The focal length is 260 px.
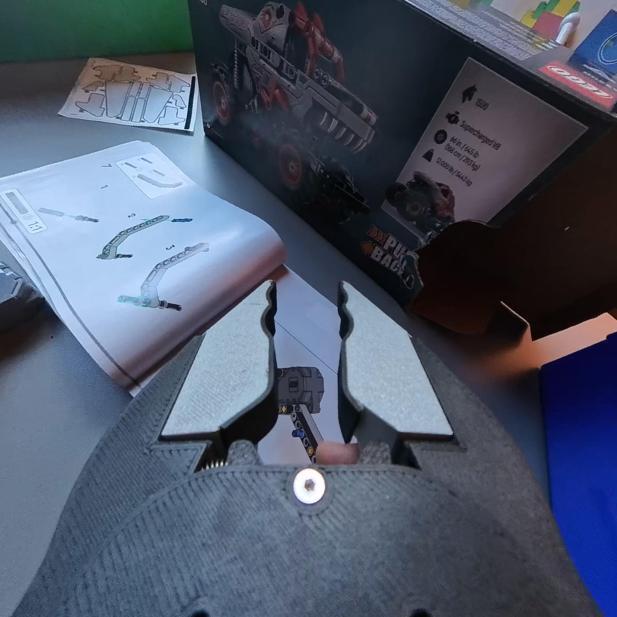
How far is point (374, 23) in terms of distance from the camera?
0.396 ft

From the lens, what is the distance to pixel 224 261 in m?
0.17

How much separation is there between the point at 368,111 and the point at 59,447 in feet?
0.77

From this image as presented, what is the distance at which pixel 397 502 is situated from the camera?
0.05 metres

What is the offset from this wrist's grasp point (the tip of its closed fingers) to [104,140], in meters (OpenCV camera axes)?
(-0.180, -0.134, 0.076)

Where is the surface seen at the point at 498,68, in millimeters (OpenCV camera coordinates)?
(76, -96, 103)

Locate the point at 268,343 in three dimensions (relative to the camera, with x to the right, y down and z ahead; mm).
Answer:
(-14, 12, 90)

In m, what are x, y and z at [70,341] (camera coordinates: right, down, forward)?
(-0.136, 0.019, 0.148)

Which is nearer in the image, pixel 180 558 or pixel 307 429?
pixel 180 558

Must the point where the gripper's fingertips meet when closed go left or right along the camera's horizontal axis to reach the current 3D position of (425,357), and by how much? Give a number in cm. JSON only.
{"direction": "right", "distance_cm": 3.9}

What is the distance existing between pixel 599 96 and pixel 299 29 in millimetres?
146

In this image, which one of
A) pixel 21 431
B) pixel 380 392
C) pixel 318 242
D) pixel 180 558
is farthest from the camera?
pixel 318 242

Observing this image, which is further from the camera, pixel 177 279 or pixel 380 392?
pixel 177 279

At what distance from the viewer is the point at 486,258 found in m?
0.22

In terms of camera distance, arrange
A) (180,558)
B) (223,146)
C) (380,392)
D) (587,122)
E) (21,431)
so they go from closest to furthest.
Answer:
(180,558)
(380,392)
(587,122)
(21,431)
(223,146)

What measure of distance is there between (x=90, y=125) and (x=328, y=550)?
1.128ft

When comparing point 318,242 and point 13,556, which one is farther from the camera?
point 318,242

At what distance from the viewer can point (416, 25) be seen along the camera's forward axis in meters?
0.11

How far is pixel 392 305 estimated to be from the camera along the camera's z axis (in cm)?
21.1

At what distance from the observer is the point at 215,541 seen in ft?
0.14

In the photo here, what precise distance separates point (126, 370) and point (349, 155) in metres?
0.18

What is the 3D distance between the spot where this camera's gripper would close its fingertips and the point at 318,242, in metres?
0.09

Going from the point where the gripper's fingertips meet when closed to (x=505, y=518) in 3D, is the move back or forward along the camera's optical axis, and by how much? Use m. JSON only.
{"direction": "back", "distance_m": 0.104}

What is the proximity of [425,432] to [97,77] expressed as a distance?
419mm

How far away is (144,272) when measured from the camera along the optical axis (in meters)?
0.15

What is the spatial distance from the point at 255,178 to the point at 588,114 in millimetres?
222

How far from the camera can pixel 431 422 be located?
0.216ft
